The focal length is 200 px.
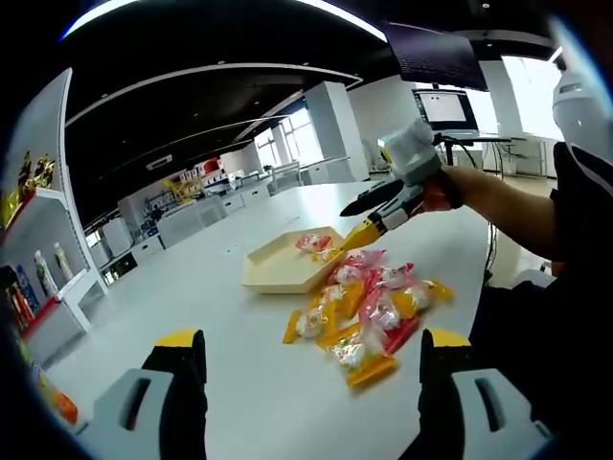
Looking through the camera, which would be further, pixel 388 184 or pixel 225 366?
pixel 388 184

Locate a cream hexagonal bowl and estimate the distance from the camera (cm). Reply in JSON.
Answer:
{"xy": [273, 273], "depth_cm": 37.3}

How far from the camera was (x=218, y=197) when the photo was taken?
1.156 meters

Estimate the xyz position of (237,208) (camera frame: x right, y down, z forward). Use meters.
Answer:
(-0.960, -0.315, 2.431)

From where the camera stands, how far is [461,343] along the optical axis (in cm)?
6.7

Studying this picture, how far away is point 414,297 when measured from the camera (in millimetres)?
203

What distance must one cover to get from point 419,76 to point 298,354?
976mm

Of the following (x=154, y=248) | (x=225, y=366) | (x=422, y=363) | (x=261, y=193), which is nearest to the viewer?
(x=422, y=363)

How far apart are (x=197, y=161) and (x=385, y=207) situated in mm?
7071

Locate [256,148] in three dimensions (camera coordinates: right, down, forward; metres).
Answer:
(-1.765, -2.666, 5.758)

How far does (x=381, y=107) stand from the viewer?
3.941 metres

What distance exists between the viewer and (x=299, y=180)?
2.998 meters

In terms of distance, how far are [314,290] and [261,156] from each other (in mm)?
6270

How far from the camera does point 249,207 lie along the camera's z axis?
1215mm

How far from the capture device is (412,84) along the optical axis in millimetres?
3182

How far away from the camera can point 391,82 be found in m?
3.477

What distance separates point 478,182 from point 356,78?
16.614ft

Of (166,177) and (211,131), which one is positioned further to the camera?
(166,177)
